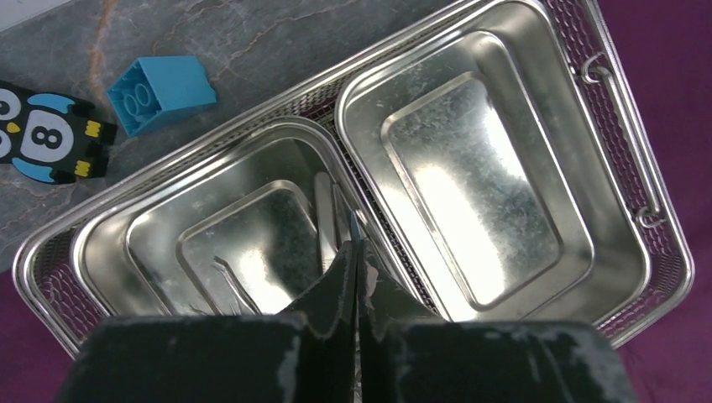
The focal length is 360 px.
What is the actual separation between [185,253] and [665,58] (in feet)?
1.372

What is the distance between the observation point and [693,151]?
32.6 cm

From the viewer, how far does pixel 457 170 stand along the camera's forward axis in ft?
0.908

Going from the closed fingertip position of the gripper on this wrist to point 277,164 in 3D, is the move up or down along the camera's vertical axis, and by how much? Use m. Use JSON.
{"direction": "up", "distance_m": 0.045}

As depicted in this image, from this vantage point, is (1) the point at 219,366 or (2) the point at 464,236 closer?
(1) the point at 219,366

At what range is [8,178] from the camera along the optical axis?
0.227m

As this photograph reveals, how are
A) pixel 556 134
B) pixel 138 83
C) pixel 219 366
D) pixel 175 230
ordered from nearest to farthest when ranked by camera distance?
1. pixel 219 366
2. pixel 138 83
3. pixel 175 230
4. pixel 556 134

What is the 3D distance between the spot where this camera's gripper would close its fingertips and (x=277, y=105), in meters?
0.090

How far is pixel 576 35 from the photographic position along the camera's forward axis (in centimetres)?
22.7

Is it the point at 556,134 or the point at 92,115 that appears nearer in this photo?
the point at 92,115

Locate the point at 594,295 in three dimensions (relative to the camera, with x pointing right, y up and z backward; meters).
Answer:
(0.188, -0.075, -0.291)

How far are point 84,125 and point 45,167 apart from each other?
3.3 centimetres

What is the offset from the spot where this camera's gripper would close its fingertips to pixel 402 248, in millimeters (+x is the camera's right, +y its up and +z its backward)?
(28, -10, -83)

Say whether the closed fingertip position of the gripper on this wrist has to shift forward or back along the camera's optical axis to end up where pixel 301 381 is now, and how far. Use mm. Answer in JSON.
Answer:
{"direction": "back", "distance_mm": 114}

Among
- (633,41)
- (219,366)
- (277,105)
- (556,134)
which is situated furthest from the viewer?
(633,41)

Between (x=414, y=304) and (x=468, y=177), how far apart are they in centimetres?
21.3

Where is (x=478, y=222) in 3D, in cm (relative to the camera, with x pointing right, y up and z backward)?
(9.1, -1.6, -28.4)

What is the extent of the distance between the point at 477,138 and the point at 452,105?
3.2cm

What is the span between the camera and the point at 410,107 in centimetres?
26.7

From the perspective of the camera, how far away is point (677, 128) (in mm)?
320

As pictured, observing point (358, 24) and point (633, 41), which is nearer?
point (358, 24)

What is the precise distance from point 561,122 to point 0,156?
365mm

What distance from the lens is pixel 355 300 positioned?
89 millimetres

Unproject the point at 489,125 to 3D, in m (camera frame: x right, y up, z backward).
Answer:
(0.098, 0.059, -0.278)

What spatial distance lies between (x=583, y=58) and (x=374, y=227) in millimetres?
171

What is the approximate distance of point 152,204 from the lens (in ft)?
0.788

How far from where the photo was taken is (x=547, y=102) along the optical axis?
0.272m
